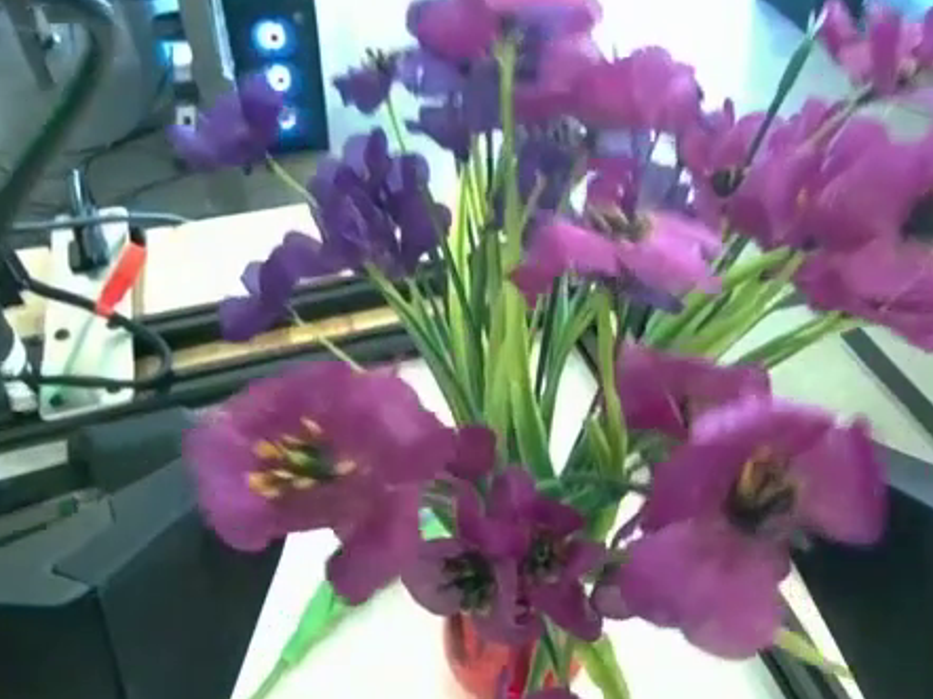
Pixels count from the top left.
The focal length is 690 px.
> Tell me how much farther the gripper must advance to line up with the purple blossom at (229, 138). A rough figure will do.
~8 centimetres.
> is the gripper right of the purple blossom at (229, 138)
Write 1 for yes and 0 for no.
1
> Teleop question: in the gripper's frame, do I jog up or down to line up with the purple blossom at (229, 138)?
Up.
